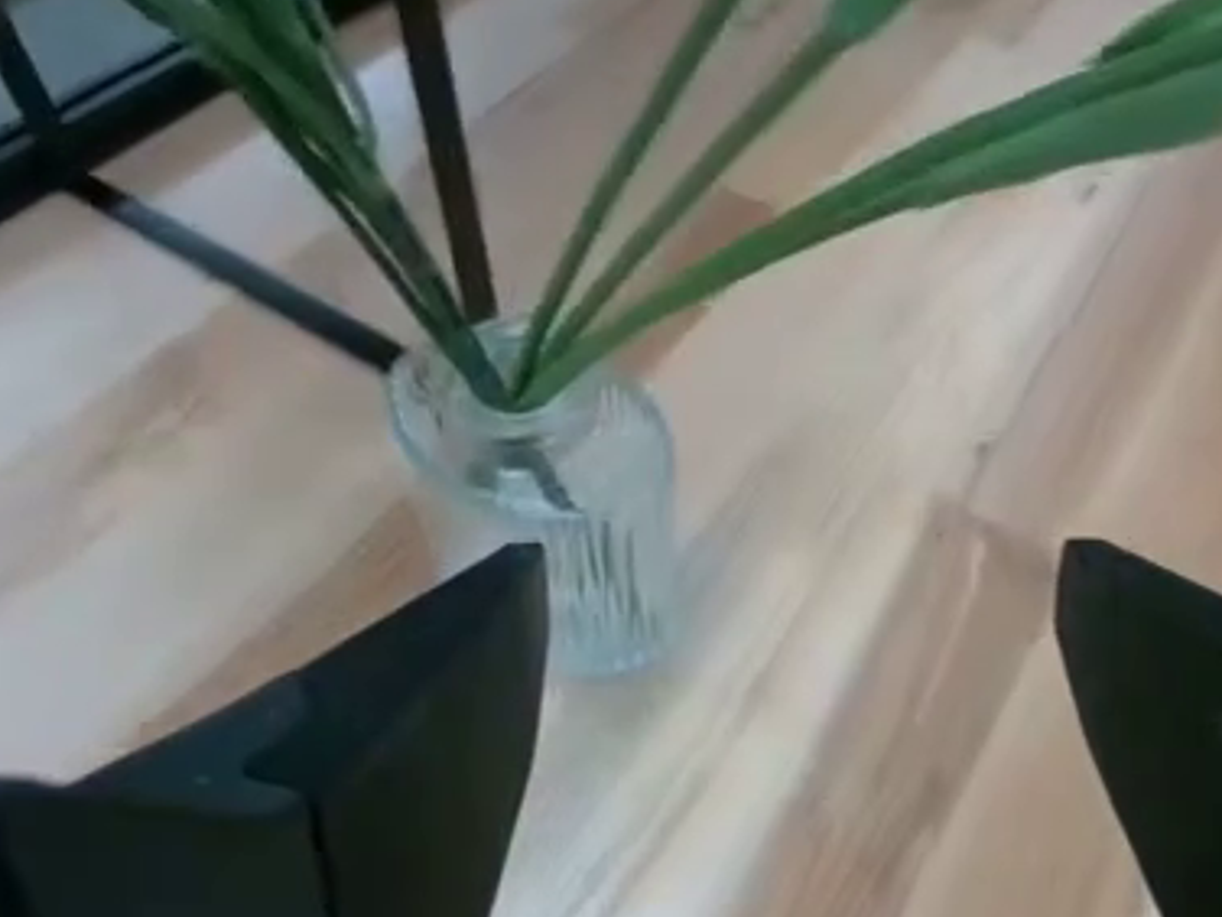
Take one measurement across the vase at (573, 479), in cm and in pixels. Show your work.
Real size ≈ 4.1 cm
Endpoints: (504, 528), (661, 418)
Size in the image = √((661 - 504)² + (528 - 418)²) = 192 px
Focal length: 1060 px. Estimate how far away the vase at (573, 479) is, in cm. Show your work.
Distance = focal length · real size / size in the image = 1060 · 4.1 / 192 = 22.6 cm
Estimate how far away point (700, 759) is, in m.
0.247
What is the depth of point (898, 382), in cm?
32.7
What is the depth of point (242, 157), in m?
0.391
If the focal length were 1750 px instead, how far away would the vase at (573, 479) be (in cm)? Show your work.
Distance = focal length · real size / size in the image = 1750 · 4.1 / 192 = 37.4 cm
